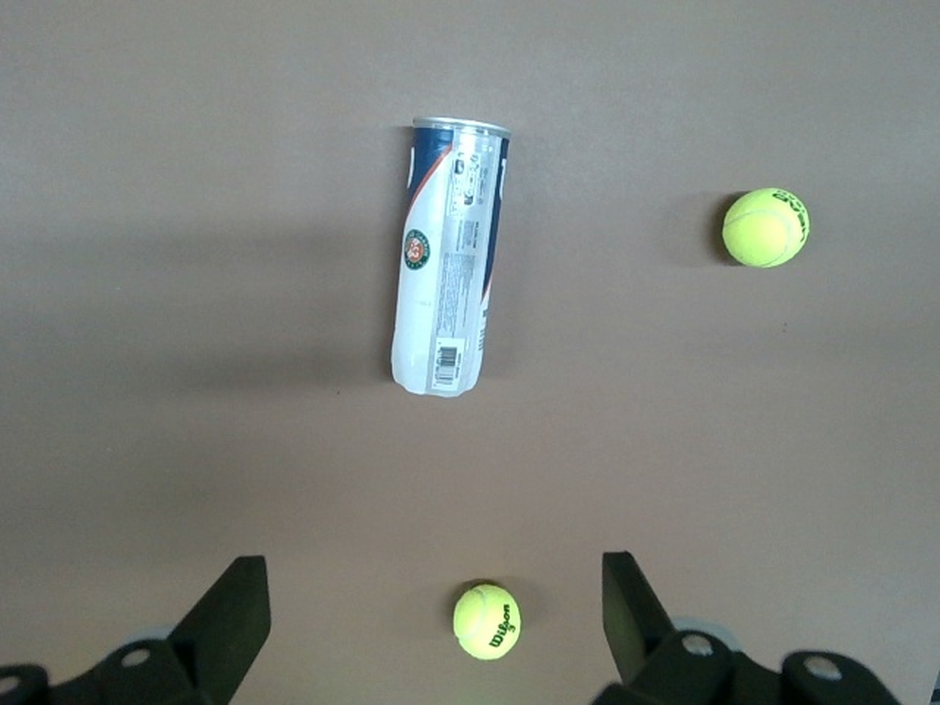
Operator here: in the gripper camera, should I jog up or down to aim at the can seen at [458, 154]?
Up
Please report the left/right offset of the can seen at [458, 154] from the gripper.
Right by 0.3 centimeters
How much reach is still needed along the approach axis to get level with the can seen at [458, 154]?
26.4 centimeters
